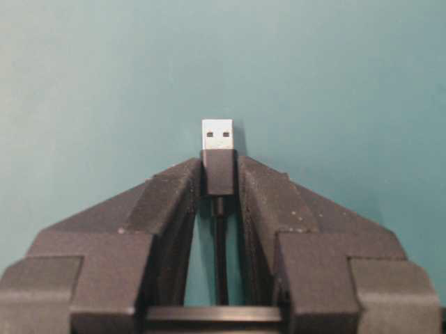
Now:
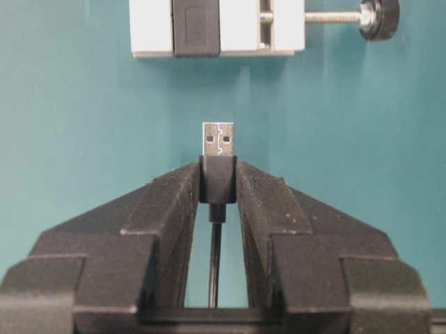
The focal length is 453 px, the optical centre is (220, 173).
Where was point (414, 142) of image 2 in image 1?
out of view
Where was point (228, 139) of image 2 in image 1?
moved
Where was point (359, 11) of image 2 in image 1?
out of view
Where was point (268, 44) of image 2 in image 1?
out of view
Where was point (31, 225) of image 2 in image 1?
out of view
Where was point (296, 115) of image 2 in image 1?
out of view
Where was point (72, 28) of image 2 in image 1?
out of view
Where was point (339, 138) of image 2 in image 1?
out of view
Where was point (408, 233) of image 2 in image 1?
out of view
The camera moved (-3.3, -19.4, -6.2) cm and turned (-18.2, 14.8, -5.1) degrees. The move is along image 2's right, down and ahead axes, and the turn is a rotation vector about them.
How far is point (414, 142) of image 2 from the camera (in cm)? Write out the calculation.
Same point in image 1: out of view, so can't triangulate
Depth ≈ 20.4 cm
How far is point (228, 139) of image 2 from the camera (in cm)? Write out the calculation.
Same point in image 1: it moved, so can't triangulate
Depth ≈ 16.5 cm
